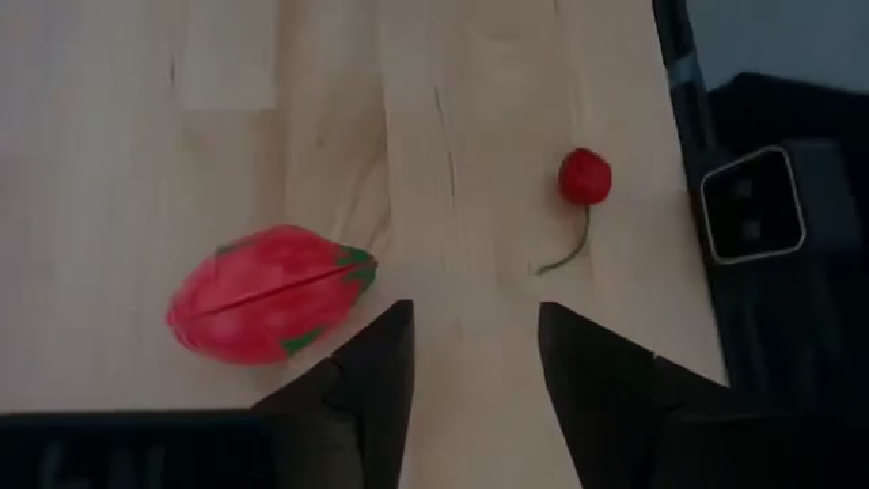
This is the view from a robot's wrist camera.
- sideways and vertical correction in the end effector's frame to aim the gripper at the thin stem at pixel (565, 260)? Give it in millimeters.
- right 51 mm, then down 21 mm
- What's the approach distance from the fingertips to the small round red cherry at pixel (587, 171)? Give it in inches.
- 4.0 in
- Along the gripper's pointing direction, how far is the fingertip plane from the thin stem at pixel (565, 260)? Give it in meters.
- 0.099 m
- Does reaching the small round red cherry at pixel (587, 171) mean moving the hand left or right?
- right
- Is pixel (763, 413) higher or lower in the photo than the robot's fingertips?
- lower
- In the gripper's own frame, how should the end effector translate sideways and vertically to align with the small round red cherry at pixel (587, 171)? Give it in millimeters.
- right 57 mm, then up 20 mm
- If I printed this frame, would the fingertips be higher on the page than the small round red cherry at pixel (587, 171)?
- no
